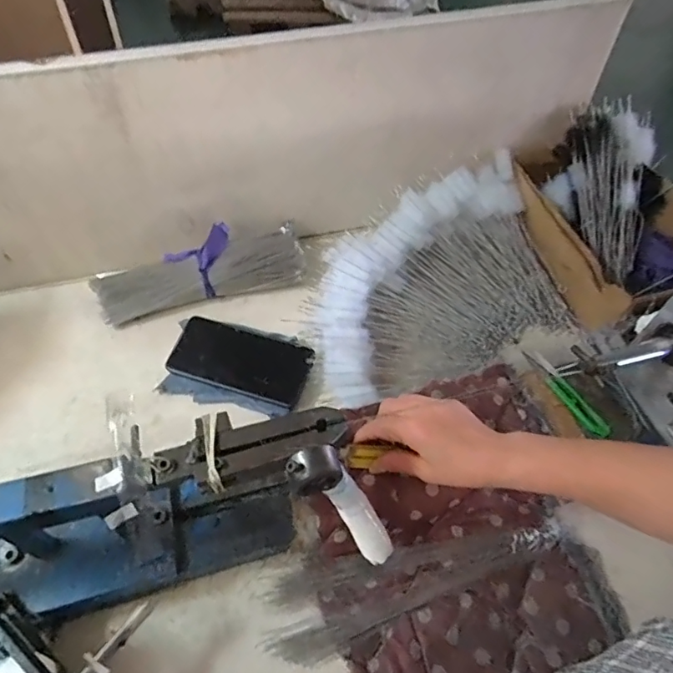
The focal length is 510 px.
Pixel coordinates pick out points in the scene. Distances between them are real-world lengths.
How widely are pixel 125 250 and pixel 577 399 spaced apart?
1.861ft

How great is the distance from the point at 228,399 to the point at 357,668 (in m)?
0.291

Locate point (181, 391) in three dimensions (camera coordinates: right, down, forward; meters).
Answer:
(-0.177, 0.063, 0.578)

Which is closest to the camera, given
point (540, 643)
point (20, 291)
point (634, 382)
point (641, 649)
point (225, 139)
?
point (641, 649)

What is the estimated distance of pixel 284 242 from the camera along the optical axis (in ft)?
2.108

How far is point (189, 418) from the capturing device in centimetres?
56.1

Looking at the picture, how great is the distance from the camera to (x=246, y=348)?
596 millimetres

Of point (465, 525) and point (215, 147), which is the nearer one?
point (465, 525)

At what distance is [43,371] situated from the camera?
0.597m

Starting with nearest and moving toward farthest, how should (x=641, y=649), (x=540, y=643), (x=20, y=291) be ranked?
(x=641, y=649) → (x=540, y=643) → (x=20, y=291)

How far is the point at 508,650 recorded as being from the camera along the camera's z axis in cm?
43.1

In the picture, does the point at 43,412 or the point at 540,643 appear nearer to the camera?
the point at 540,643

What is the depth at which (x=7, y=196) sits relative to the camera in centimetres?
56.6

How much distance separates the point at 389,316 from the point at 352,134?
0.226 meters

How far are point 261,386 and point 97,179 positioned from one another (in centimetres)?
30.4

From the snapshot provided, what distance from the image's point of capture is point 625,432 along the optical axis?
52.5 centimetres

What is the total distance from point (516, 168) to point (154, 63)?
45.7cm

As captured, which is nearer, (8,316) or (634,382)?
(634,382)

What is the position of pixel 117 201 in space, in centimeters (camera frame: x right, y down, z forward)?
(-26.3, -16.2, 60.7)

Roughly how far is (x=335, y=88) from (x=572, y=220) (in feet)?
1.289

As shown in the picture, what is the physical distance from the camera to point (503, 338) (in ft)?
2.062

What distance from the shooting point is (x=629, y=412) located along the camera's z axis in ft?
1.731

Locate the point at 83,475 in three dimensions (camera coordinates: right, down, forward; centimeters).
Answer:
(-17.8, 9.8, 35.6)
